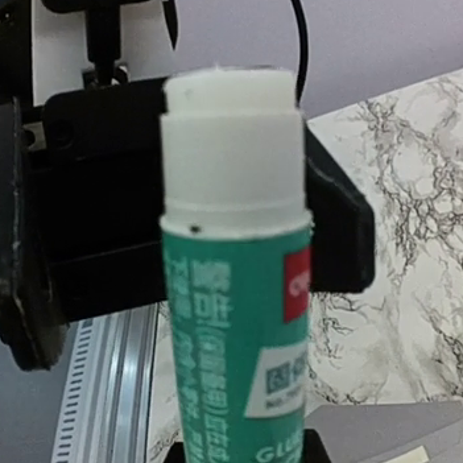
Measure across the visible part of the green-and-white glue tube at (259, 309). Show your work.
True size ≈ 1.7 cm
Edge pixels: (170, 309), (308, 309)
Size in pixels = 308 − 170 = 138 px
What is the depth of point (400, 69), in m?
0.733
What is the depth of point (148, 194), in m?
0.137
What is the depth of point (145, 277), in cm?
13.8
